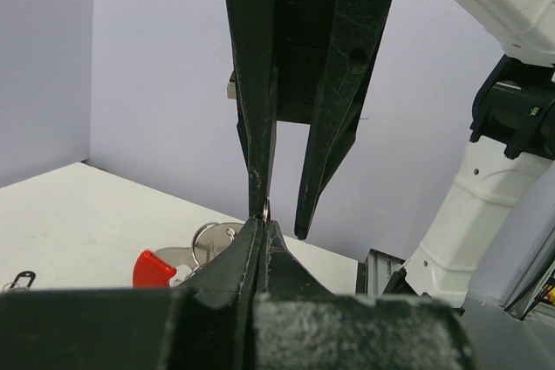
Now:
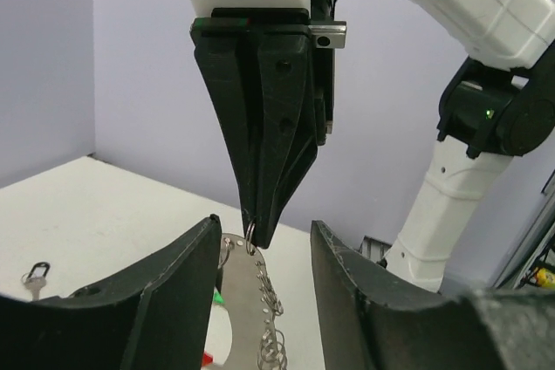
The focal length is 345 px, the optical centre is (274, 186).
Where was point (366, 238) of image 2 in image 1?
[371, 251]
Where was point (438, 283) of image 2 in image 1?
[462, 297]
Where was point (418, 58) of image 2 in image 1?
[428, 65]
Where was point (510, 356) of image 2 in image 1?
on the gripper
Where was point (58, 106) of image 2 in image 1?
[53, 109]
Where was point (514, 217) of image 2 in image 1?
[527, 231]
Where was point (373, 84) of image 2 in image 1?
[381, 91]
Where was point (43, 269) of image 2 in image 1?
[27, 278]
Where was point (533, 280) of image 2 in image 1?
[545, 298]
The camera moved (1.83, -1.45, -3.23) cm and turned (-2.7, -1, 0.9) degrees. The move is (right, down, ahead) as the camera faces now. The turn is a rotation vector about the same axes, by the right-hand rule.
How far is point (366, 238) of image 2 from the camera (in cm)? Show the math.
Same point in image 1: (371, 251)
Lens distortion: small
Corrected for the turn = (371, 251) rotated by (2.7, 1, -0.9) degrees = (378, 233)
Disparity in x = 378 − 366 = 12 px
Pixels from centre = 378 − 274 = 104 px
Depth = (focal length × move right − pixels from centre × move ahead) ÷ disparity = (345 × 1.83 − 104 × (-3.23)) ÷ 12 = (631.35 − (-335.92)) ÷ 12 = 967.27 ÷ 12 = 80.6 cm
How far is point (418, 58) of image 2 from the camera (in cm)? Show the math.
Same point in image 1: (428, 65)
Lens distortion: small
Corrected for the turn = (428, 65) rotated by (2.7, 1, -0.9) degrees = (436, 43)
Disparity in x = 436 − 418 = 18 px
Pixels from centre = 436 − 274 = 162 px
Depth = (focal length × move right − pixels from centre × move ahead) ÷ disparity = (345 × 1.83 − 162 × (-3.23)) ÷ 18 = (631.35 − (-523.26)) ÷ 18 = 1154.61 ÷ 18 = 64.1 cm
